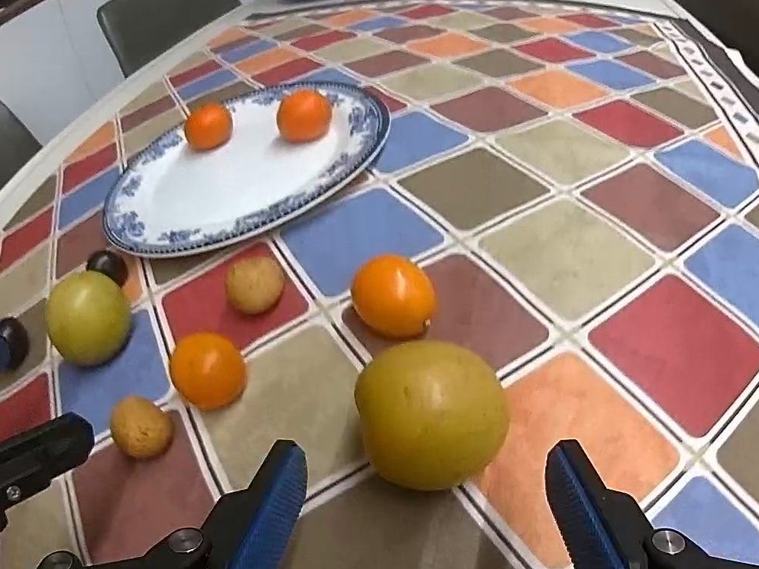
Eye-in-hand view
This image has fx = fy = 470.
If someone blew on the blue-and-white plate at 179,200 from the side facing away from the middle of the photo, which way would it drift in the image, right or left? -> Right.
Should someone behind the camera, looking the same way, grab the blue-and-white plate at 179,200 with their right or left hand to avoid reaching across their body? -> Left.
